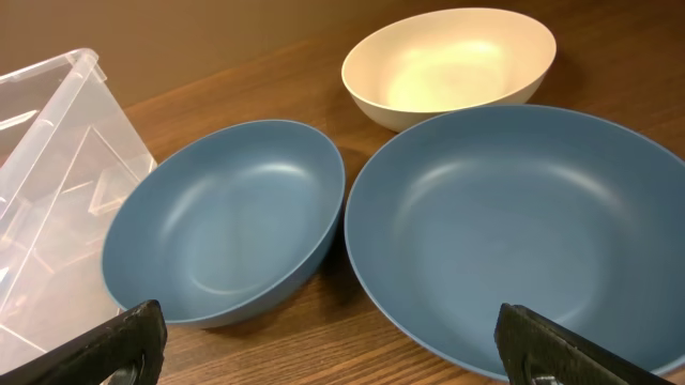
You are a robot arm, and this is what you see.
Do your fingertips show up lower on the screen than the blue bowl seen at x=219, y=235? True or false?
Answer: True.
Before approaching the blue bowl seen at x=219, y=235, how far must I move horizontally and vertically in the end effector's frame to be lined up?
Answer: Left: 10.8 cm, down: 9.4 cm.
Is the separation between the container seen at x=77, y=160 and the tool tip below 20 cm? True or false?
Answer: False.
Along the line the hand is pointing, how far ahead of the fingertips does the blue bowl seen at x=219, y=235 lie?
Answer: Around 19.4 cm.
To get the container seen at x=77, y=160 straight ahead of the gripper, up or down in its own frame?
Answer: Down.
